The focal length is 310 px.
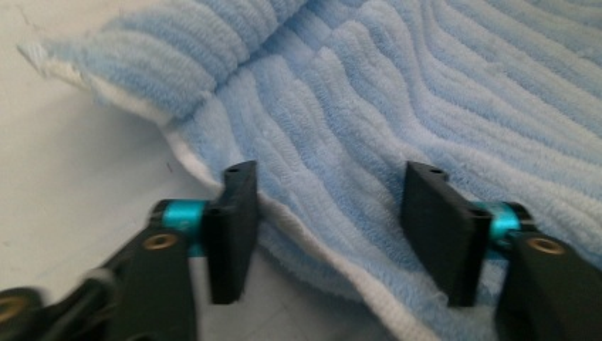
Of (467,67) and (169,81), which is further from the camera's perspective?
(467,67)

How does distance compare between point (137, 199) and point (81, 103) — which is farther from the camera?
point (81, 103)

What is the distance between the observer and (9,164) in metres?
0.13

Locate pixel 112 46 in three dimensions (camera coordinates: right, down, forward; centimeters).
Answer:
(-5.7, -3.8, 9.2)

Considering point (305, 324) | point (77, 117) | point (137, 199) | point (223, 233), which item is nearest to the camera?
point (223, 233)

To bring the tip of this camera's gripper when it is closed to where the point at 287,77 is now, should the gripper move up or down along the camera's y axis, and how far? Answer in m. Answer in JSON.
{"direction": "up", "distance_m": 0.048}

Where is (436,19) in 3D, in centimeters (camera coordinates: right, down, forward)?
(7.5, -8.4, 16.9)

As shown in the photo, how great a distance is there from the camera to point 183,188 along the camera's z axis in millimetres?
103

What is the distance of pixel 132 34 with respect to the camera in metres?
0.10

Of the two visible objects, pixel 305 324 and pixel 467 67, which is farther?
pixel 467 67

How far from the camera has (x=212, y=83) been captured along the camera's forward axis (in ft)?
0.39

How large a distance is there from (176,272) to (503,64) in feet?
0.56

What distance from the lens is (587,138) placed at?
11.3 centimetres

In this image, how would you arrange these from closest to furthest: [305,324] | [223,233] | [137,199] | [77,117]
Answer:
[223,233] < [305,324] < [137,199] < [77,117]

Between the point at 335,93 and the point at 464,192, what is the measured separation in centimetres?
6.1

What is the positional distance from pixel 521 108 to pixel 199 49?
0.429 feet

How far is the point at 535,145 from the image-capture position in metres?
0.11

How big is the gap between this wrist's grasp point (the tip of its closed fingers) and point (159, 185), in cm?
6.5

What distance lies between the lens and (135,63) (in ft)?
0.31

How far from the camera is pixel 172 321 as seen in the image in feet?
0.16

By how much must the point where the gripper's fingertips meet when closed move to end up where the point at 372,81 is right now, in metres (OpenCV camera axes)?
(0.021, -0.046, 0.020)

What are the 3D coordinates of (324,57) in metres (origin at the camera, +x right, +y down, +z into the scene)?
(0.010, -0.050, 0.137)

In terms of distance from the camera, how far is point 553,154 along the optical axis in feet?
0.36

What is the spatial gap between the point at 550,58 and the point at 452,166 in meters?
0.10

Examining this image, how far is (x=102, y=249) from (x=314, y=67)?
0.352 feet

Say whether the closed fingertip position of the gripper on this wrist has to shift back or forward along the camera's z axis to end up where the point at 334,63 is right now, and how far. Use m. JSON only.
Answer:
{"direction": "forward", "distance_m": 0.021}

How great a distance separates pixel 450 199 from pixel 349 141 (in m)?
0.04
